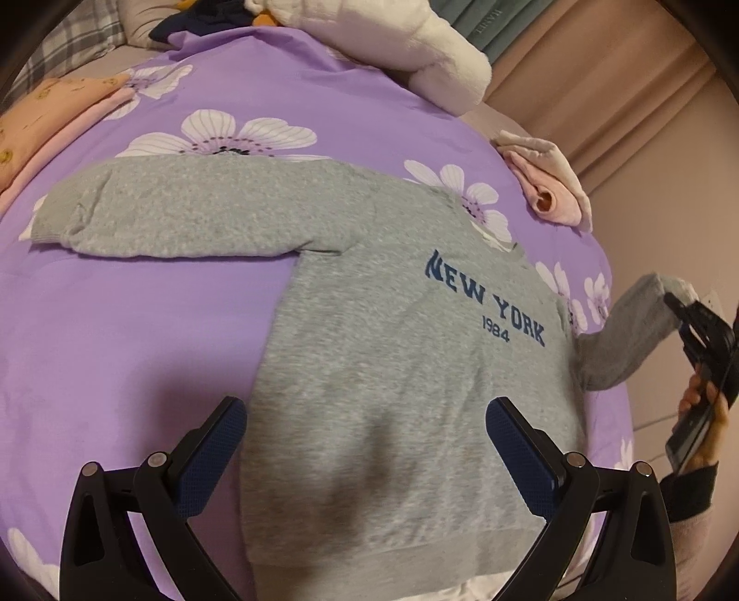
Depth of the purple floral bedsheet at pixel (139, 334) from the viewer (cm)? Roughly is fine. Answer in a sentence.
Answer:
The depth of the purple floral bedsheet at pixel (139, 334) is 14cm.
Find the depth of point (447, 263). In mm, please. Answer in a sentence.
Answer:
In camera coordinates, point (447, 263) has a depth of 314mm.
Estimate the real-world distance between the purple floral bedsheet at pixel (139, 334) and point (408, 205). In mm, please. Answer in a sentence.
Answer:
Measured point to point, the purple floral bedsheet at pixel (139, 334) and point (408, 205) are 309mm apart.
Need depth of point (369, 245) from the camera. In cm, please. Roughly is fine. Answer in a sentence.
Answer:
The z-distance from the camera to point (369, 245) is 25cm.
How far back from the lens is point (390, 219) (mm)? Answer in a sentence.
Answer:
From the lens, point (390, 219) is about 291mm away.
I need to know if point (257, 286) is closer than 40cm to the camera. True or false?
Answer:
true
